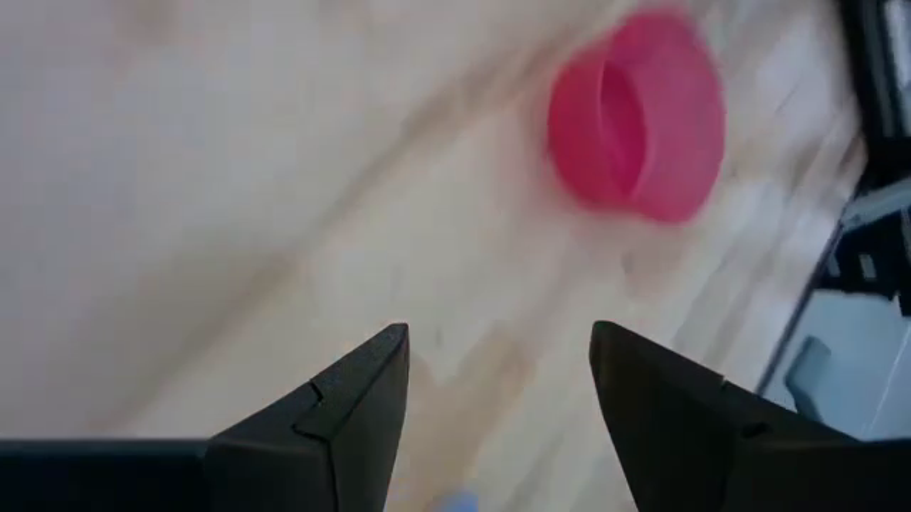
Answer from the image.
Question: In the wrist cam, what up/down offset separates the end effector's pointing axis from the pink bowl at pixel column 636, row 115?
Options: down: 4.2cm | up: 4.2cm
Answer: up: 4.2cm

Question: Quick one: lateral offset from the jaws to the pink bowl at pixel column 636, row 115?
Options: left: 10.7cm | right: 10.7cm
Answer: right: 10.7cm

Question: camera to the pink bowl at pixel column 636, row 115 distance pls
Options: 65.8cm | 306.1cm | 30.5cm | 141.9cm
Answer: 30.5cm

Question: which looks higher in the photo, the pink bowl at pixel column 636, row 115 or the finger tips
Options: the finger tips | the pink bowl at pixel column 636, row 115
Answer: the pink bowl at pixel column 636, row 115

